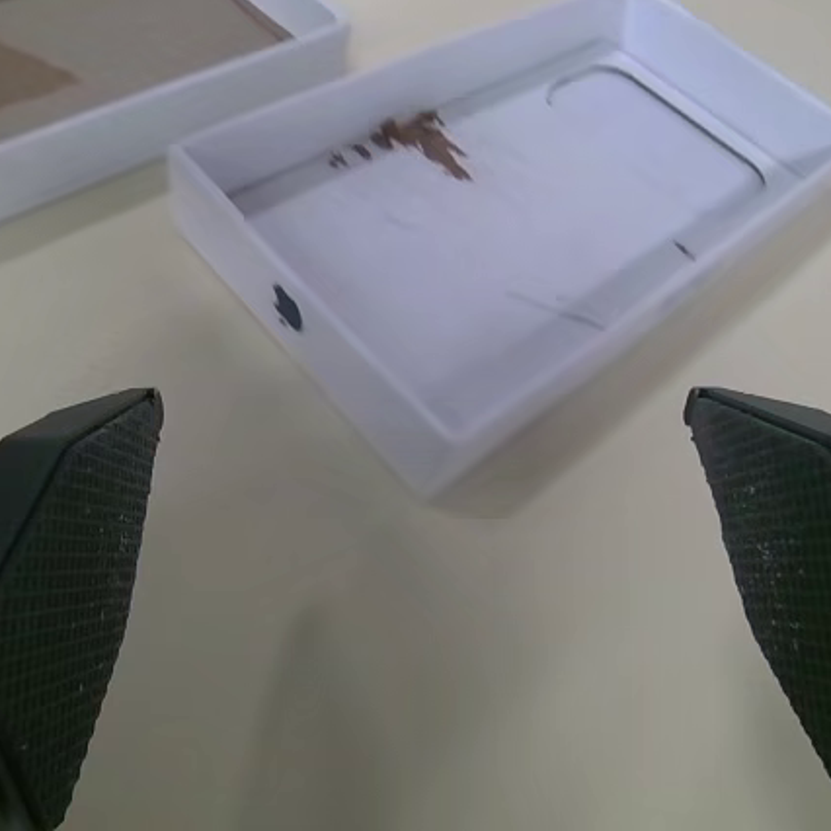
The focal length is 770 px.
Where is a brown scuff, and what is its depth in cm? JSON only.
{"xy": [422, 133], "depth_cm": 24.6}
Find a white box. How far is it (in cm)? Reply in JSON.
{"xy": [634, 149], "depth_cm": 26.2}
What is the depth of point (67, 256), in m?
0.204
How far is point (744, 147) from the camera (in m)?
0.271
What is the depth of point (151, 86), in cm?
23.8
